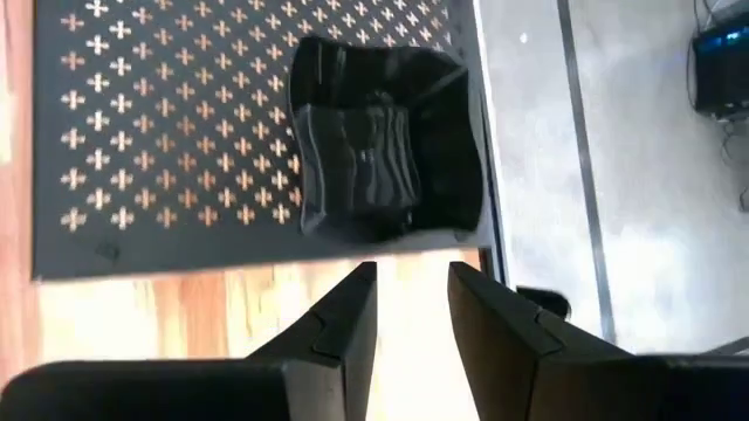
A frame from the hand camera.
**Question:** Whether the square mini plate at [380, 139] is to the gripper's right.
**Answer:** no

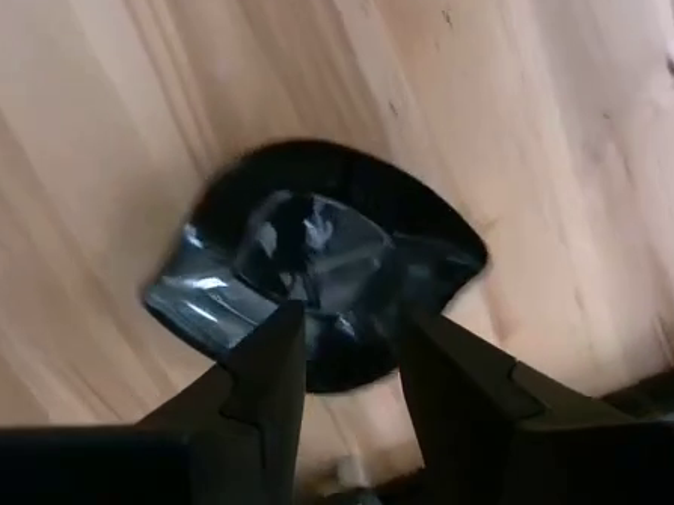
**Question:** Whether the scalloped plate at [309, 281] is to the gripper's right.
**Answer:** no

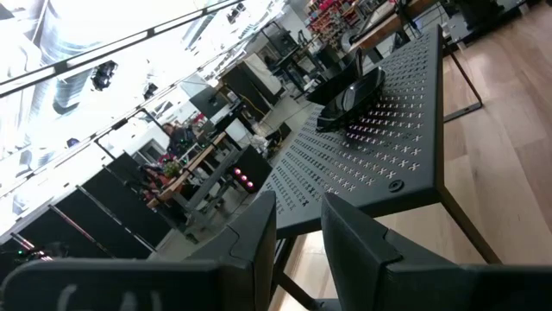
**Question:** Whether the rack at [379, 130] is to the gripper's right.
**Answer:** yes

